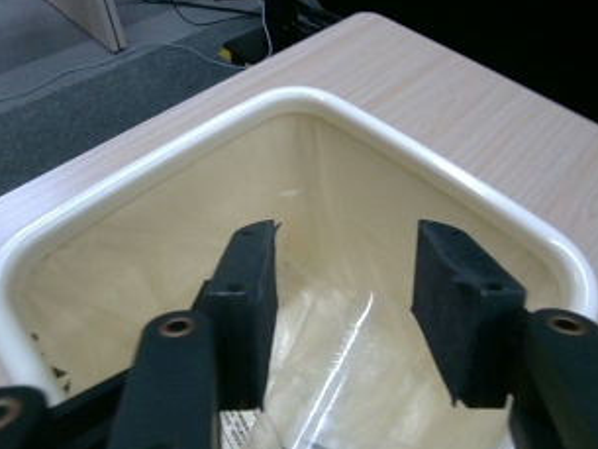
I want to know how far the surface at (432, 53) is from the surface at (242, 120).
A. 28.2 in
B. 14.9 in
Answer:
B
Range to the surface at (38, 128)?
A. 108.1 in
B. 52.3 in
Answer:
B
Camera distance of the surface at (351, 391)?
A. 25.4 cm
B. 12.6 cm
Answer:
A
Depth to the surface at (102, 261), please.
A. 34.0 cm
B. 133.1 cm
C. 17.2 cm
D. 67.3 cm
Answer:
C
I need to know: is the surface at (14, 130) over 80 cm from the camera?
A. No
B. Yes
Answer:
B
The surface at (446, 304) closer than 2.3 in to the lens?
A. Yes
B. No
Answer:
B
